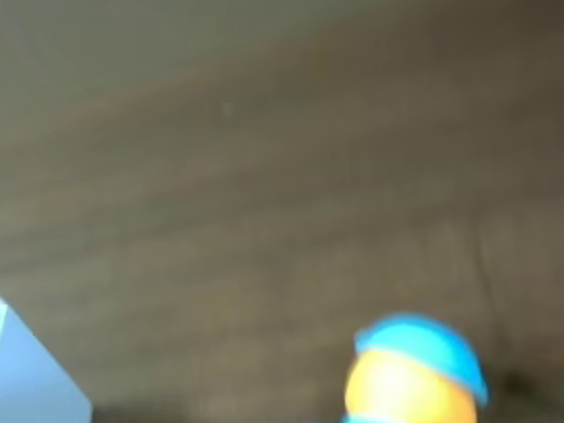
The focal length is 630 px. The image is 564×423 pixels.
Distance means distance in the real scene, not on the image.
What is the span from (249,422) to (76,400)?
0.091 meters

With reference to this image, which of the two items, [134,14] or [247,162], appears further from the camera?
[134,14]

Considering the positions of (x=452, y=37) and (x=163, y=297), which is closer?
(x=163, y=297)

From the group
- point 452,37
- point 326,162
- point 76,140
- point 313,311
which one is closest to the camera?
point 313,311

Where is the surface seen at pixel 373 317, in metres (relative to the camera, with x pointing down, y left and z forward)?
(0.054, -0.045, 0.330)

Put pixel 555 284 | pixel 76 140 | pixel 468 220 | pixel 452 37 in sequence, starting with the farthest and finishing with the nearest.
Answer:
pixel 76 140 > pixel 452 37 > pixel 468 220 > pixel 555 284

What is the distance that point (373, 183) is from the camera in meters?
0.406

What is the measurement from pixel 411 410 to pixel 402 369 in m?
0.016

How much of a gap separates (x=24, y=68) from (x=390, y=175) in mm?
370

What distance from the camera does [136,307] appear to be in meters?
0.377

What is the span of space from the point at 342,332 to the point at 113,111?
1.127ft

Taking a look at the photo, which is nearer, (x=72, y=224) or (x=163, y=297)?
(x=163, y=297)

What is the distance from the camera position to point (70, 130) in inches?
22.31

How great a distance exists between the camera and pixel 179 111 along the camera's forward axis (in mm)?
538

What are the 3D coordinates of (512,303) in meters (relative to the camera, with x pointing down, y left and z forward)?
(0.045, -0.108, 0.317)

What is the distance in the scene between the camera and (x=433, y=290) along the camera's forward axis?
0.334 meters

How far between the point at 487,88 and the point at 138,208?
0.820ft

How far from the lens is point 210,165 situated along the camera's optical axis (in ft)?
1.532

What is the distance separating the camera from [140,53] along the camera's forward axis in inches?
22.89

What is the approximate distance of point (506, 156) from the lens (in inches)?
15.46

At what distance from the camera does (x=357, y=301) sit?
1.116 ft

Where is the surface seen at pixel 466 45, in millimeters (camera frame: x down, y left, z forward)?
(-119, -130, 492)

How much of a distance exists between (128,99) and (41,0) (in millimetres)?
113
